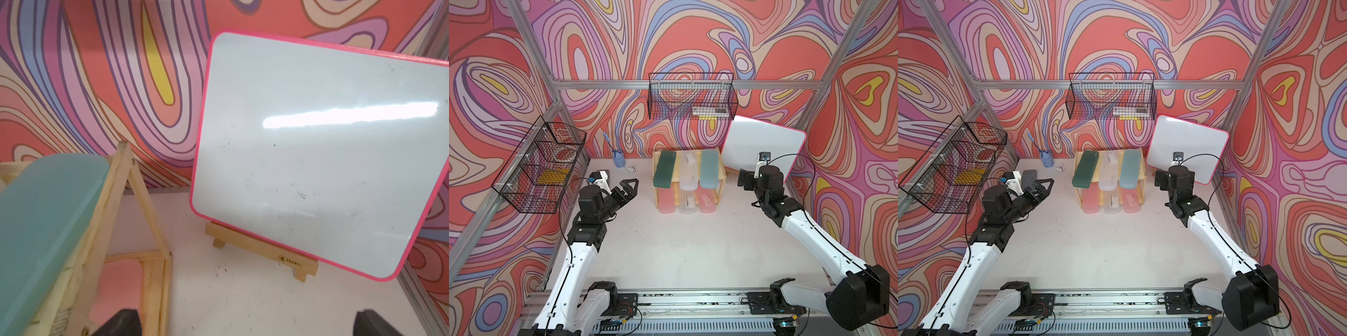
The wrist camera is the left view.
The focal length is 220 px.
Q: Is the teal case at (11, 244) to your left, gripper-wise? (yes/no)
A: yes
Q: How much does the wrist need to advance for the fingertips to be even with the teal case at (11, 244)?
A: I'd say 2.3 in.
